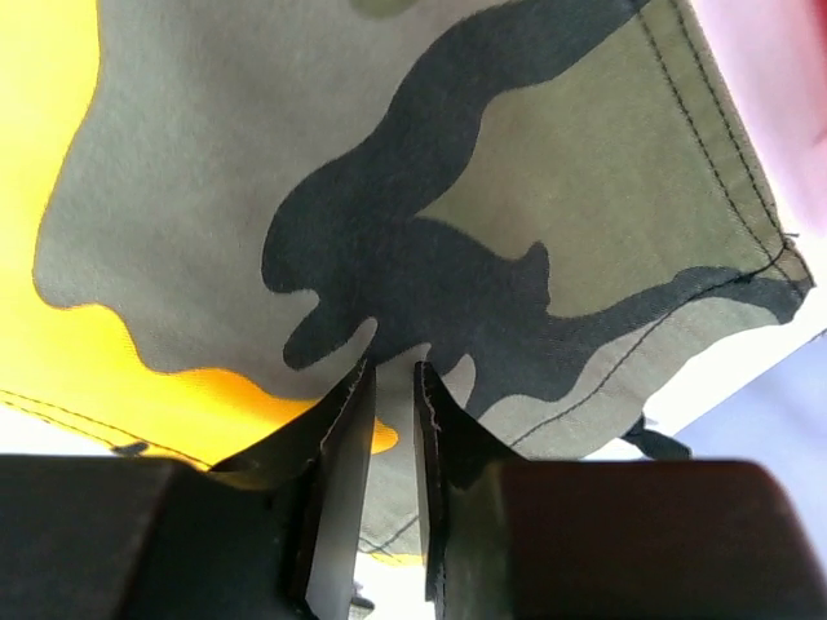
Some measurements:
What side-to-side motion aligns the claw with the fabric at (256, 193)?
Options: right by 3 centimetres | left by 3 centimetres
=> left by 3 centimetres
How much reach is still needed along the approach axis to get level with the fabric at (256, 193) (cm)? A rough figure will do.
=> 2 centimetres
